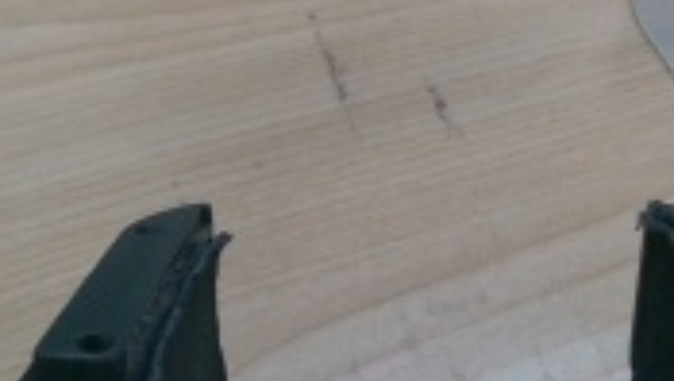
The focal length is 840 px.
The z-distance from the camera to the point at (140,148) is 195 mm.
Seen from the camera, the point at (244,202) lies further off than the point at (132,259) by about 99 mm.
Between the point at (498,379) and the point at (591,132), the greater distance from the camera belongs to the point at (591,132).
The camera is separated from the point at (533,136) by 193 mm.
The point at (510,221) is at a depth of 181 mm.
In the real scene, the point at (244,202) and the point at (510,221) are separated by 59 mm, point to point.
